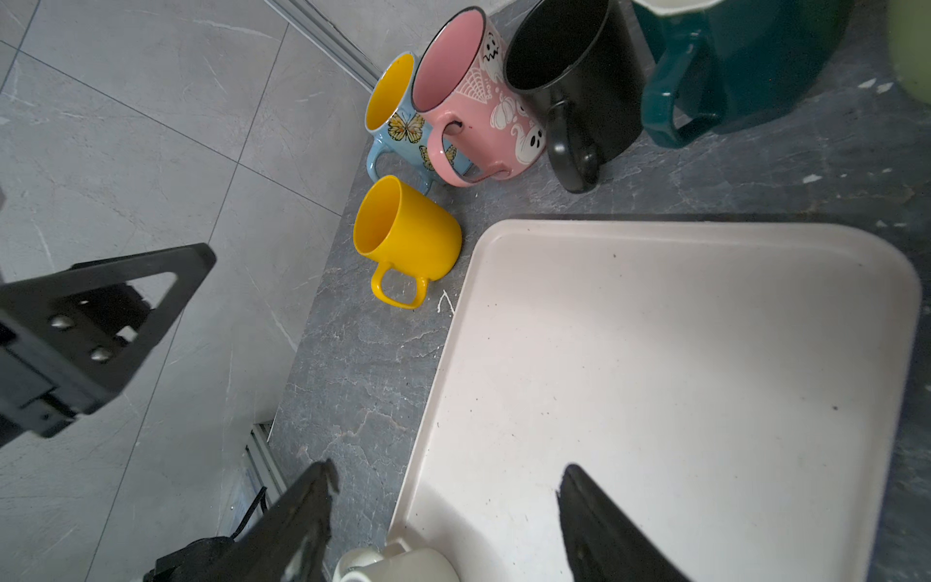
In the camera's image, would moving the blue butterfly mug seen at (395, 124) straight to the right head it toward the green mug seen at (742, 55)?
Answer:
yes
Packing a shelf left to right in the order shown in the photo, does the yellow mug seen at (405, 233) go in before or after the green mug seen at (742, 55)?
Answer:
before
